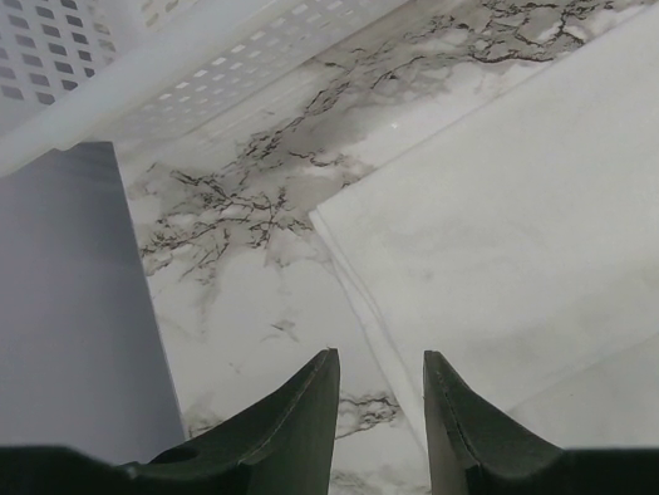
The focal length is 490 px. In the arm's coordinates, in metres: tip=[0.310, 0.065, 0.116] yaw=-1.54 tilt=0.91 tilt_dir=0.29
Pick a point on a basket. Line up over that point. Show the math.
Basket: pixel (151, 79)
Where the gripper would land: (449, 336)
Offset right in the picture ≈ -0.078 m
Offset up in the picture ≈ 0.093 m
Picture right, in the arm's axes = (cos(yaw), sin(yaw)) = (cos(-1.54), sin(-1.54)) = (0.031, -1.000)
Picture up, in the arm's axes = (-sin(yaw), cos(yaw)) = (1.000, 0.031)
Move = offset right × picture right + offset up × picture up = -0.078 × (0.031, -1.000) + 0.093 × (1.000, 0.031) = (0.091, 0.081) m
Goal = tip + move = (0.310, 0.065) + (0.091, 0.081) = (0.401, 0.146) m
Length of the move = √(0.091² + 0.081²) = 0.122 m
Already lined up (within 0.02 m)? 0.122 ≥ 0.02, so no
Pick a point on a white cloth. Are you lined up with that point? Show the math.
White cloth: pixel (616, 196)
Where the gripper would land: (449, 336)
Offset right in the picture ≈ 0.076 m
Offset up in the picture ≈ 0.063 m
Picture right, in the arm's axes = (cos(yaw), sin(yaw)) = (cos(-1.54), sin(-1.54)) = (0.031, -1.000)
Picture up, in the arm's axes = (-sin(yaw), cos(yaw)) = (1.000, 0.031)
Move = offset right × picture right + offset up × picture up = 0.076 × (0.031, -1.000) + 0.063 × (1.000, 0.031) = (0.065, -0.074) m
Goal = tip + move = (0.310, 0.065) + (0.065, -0.074) = (0.375, -0.009) m
Length of the move = √(0.065² + (-0.074)²) = 0.098 m
Lined up (within 0.02 m)? 0.098 ≥ 0.02, so no
